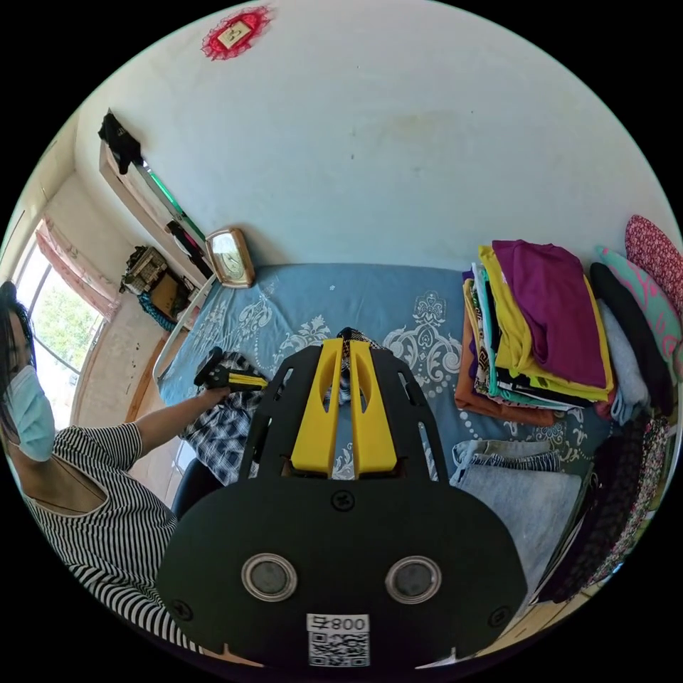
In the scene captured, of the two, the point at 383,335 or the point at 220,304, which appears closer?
the point at 383,335

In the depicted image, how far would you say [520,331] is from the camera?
1.003ft

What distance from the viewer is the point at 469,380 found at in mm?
466

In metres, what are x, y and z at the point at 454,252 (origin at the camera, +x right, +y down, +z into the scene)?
(0.448, -0.371, 0.662)

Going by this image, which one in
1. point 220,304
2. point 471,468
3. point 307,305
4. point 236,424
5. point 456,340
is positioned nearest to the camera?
point 471,468

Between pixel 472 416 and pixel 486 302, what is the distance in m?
0.33

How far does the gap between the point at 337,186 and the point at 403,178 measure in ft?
0.82

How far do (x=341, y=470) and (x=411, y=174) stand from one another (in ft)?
3.11

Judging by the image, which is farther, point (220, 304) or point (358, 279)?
point (220, 304)

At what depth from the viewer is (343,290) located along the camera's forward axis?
0.88 meters

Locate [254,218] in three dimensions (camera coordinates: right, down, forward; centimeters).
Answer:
(-47.0, -69.4, 89.5)

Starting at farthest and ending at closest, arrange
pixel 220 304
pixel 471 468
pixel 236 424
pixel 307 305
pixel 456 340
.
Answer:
pixel 220 304 > pixel 307 305 > pixel 236 424 > pixel 456 340 > pixel 471 468

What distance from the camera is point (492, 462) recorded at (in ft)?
0.91

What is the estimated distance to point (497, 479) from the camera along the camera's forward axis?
24.7 cm

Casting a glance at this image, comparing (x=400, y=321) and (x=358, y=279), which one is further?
(x=358, y=279)

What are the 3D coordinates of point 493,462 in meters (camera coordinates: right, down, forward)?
(0.294, 0.222, 0.278)

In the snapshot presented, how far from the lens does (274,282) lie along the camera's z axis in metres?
1.12

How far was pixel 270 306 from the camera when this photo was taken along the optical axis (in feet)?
3.35

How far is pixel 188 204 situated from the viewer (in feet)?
2.96

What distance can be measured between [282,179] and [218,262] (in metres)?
0.92

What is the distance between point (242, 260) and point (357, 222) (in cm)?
78.8

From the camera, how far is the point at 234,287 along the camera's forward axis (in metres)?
1.30

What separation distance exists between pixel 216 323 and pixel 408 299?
1178 mm
